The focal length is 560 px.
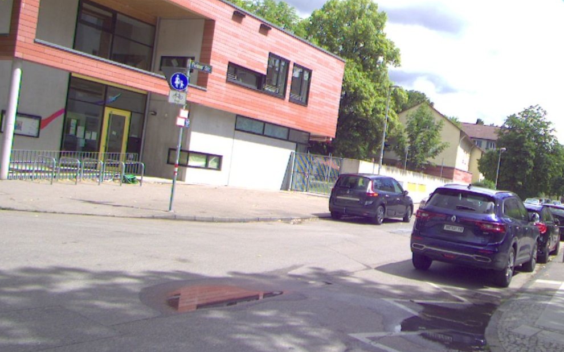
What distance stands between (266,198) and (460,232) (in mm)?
13589

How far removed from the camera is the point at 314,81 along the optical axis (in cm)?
3045

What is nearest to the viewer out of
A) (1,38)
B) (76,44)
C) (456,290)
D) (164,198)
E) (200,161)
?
(456,290)

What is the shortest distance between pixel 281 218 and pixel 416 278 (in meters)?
7.55

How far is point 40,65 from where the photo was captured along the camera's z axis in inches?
892

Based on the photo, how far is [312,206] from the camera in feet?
71.5

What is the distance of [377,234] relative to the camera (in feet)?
50.7

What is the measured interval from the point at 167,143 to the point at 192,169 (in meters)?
1.67

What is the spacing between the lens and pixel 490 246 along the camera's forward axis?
352 inches

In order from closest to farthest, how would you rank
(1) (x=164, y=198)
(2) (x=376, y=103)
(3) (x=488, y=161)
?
(1) (x=164, y=198) → (2) (x=376, y=103) → (3) (x=488, y=161)

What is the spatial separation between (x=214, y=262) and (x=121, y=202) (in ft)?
24.4

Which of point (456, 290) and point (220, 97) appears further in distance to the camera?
point (220, 97)

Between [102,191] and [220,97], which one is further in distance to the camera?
[220,97]

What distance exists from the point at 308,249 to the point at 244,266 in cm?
278

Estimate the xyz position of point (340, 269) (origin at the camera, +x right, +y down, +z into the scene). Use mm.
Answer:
(1008, 1546, 9587)

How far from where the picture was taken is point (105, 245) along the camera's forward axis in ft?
31.2

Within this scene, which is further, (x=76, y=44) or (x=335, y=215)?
(x=76, y=44)

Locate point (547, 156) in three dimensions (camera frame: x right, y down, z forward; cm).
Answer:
(3136, -234, 6240)

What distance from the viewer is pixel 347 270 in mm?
9571

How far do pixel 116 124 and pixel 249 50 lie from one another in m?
7.00

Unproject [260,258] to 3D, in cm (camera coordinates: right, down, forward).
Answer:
(-34, 133, 962)

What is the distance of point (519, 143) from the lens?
63884 mm

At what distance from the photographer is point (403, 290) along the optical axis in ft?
27.1
